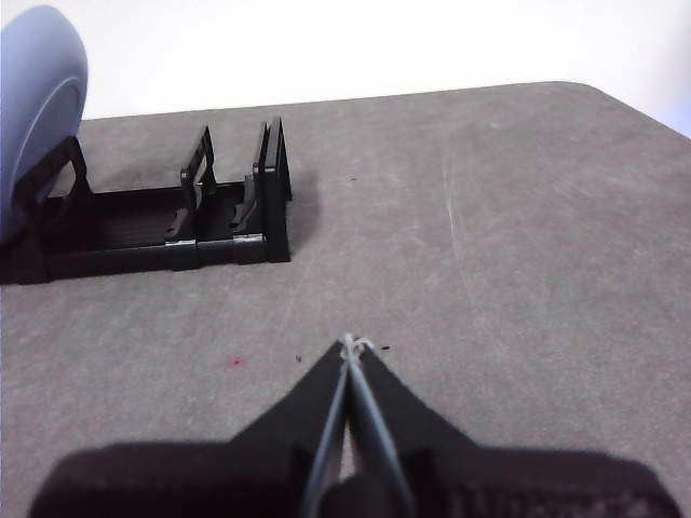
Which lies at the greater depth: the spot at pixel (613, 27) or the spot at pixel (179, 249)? the spot at pixel (613, 27)
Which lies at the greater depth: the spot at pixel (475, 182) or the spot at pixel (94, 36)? the spot at pixel (94, 36)
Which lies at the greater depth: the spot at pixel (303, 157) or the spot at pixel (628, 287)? the spot at pixel (303, 157)
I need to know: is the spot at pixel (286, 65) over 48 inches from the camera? no
